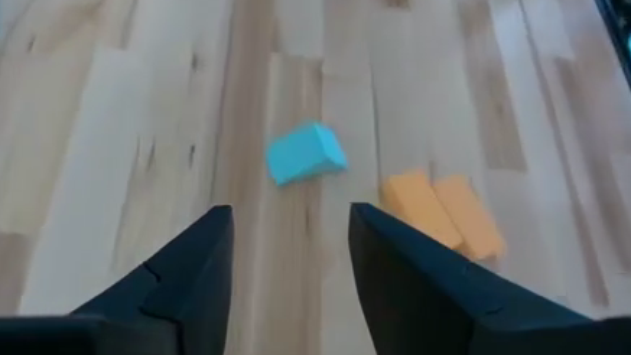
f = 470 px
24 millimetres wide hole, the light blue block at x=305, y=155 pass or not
No.
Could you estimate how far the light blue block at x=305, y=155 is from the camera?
32.0 centimetres.
